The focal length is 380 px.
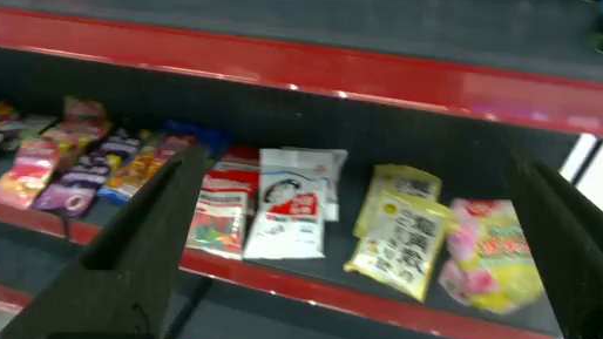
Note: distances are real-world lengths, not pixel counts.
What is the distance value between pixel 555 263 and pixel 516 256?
1.635 feet

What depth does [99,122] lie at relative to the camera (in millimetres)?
970

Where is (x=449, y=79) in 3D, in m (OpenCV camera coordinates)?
(0.123, -0.074, 0.310)

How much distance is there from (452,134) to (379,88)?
1.469 ft

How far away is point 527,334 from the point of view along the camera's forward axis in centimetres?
56.7

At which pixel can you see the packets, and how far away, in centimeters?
(288, 202), 70.7 centimeters

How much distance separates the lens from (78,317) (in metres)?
0.069

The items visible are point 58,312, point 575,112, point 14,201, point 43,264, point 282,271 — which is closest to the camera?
point 58,312

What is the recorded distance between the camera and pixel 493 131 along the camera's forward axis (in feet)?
2.270

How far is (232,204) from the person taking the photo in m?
0.715

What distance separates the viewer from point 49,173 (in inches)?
32.49

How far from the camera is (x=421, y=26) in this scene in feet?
1.179

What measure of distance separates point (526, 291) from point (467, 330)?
0.359 feet

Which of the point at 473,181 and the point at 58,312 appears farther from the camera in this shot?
the point at 473,181

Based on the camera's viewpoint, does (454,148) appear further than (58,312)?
Yes

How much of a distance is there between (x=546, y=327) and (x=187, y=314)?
2.696ft

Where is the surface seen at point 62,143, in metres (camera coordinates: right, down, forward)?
(-0.521, -0.056, 0.870)

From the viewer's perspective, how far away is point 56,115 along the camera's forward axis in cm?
104.9
